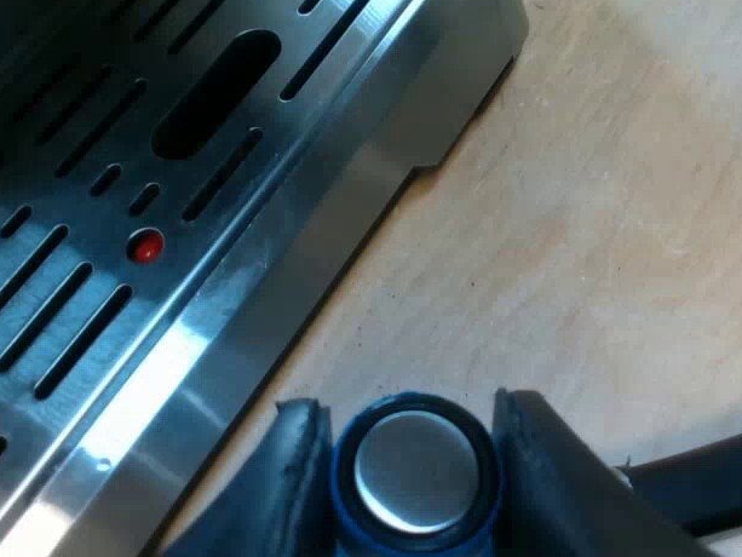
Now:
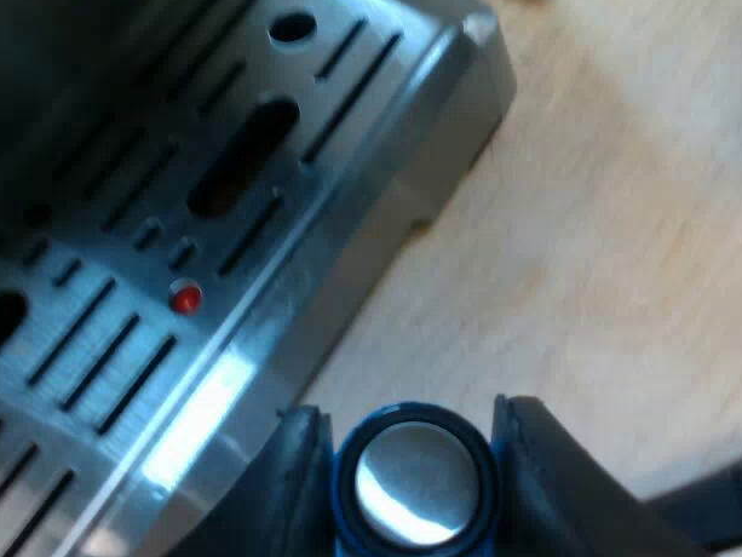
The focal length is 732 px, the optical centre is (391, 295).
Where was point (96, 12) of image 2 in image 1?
out of view
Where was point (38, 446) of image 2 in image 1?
out of view
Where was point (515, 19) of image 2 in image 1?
out of view
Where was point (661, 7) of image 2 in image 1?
out of view
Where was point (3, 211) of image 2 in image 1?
out of view
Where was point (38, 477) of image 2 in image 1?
out of view
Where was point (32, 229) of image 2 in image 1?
out of view
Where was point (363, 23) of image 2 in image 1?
out of view
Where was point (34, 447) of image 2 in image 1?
out of view
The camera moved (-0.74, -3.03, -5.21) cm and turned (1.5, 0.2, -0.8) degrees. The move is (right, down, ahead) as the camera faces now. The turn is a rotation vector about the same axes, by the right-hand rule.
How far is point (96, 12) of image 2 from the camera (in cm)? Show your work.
Same point in image 1: out of view, so can't triangulate
Depth ≈ 27.8 cm
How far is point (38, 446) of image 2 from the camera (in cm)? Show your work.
Same point in image 1: out of view, so can't triangulate
Depth ≈ 22.7 cm
